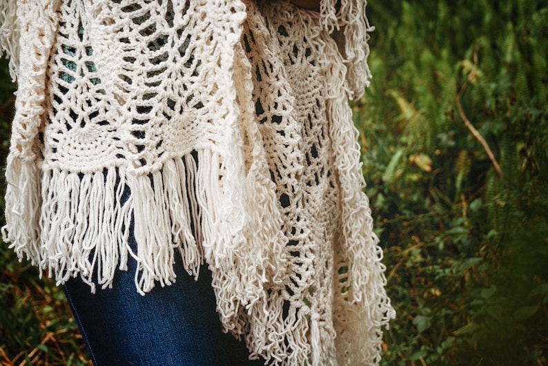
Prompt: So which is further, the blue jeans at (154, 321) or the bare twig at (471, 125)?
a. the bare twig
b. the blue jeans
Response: a

